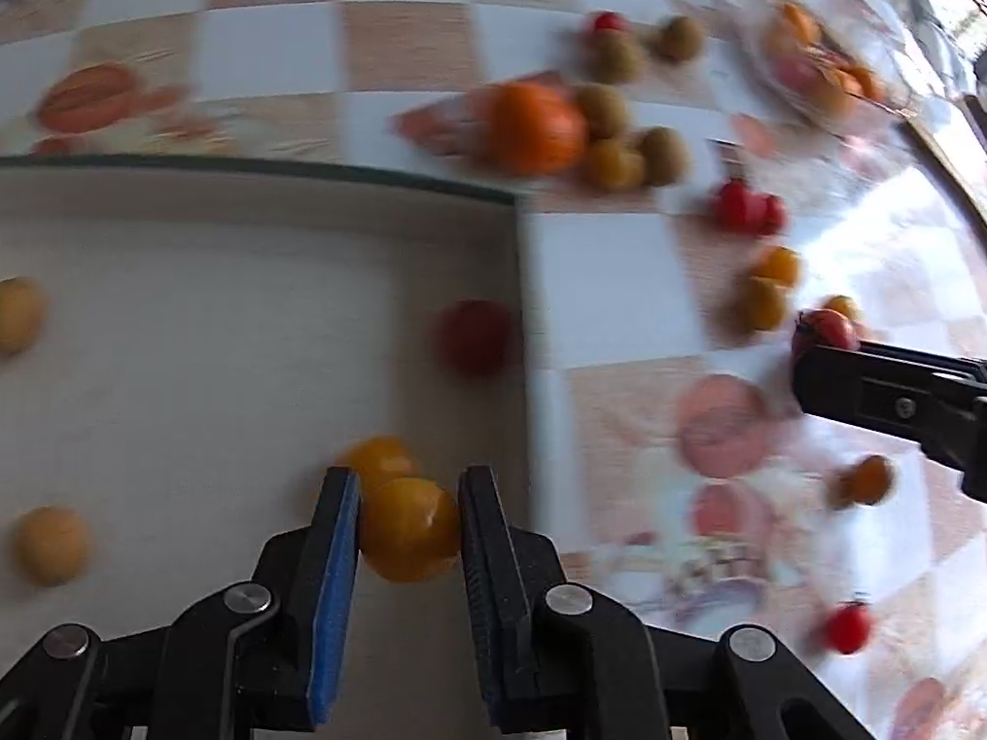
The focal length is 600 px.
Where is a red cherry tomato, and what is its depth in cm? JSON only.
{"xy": [477, 327], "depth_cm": 19.1}
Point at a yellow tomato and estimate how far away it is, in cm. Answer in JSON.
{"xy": [406, 519], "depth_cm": 11.0}
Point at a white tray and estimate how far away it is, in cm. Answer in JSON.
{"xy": [239, 318], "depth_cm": 19.5}
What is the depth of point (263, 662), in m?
0.070
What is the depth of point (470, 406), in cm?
19.5
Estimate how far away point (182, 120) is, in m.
0.224
